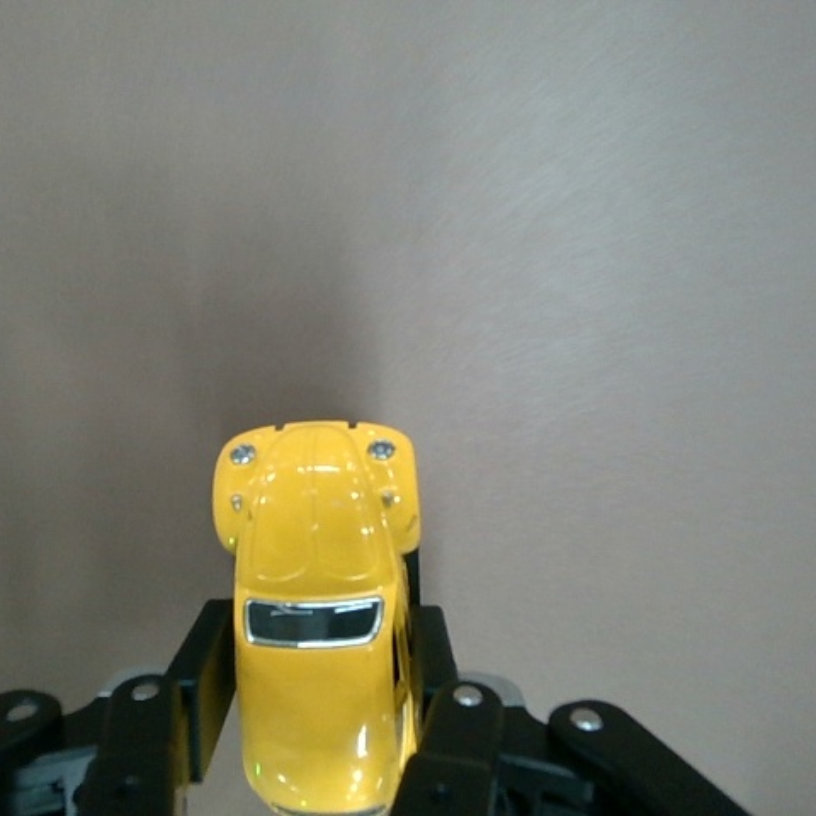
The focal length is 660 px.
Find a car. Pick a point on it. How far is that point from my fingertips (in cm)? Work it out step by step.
Where the fingertips would meet: at (322, 664), depth ≈ 16.4 cm
Car: at (317, 544), depth ≈ 14.1 cm
Forward = object depth − fingertip depth = 14.1 − 16.4 = -2.3 cm
Right of the fingertips ≈ 0.0 cm
Down from the fingertips ≈ -3.5 cm
Straight-line distance = √(forward² + right² + down²) = √((-2.3)² + 0.0² + (-3.5)²) = 4.2 cm
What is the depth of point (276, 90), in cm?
18.5
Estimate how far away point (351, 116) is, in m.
0.186
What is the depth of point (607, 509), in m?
0.201
